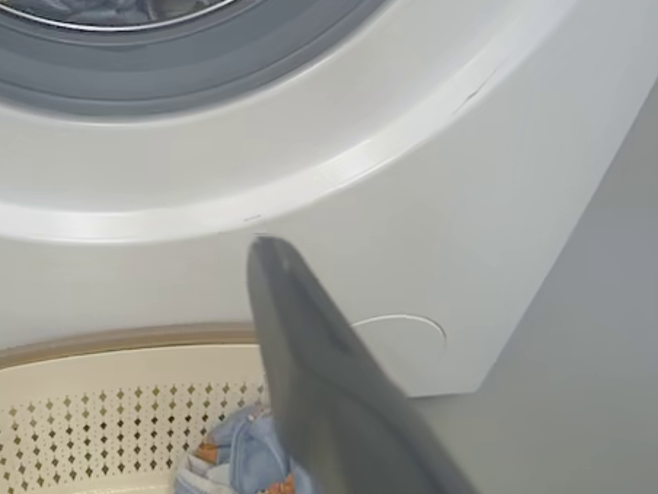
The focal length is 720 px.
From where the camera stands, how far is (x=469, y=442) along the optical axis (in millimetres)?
620

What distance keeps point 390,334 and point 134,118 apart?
0.834ft

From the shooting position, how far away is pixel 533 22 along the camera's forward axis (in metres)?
0.382

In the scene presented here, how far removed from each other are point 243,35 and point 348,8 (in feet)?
0.175

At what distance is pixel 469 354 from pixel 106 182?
318 millimetres

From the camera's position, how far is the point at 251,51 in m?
0.358

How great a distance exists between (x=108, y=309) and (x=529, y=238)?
27.0cm

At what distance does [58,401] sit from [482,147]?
30.4cm

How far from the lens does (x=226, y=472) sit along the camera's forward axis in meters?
0.506

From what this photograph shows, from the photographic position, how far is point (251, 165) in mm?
408

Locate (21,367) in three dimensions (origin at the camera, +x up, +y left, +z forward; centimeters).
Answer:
(-8.0, 18.9, 42.8)

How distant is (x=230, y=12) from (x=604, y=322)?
512mm

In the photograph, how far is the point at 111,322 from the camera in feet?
1.467

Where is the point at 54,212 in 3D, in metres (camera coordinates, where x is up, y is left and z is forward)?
(0.016, 0.153, 0.384)

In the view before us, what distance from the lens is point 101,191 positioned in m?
0.388

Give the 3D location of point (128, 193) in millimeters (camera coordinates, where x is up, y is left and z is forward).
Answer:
(28, 111, 394)

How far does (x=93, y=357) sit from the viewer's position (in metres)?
0.447

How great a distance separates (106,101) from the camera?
352 mm
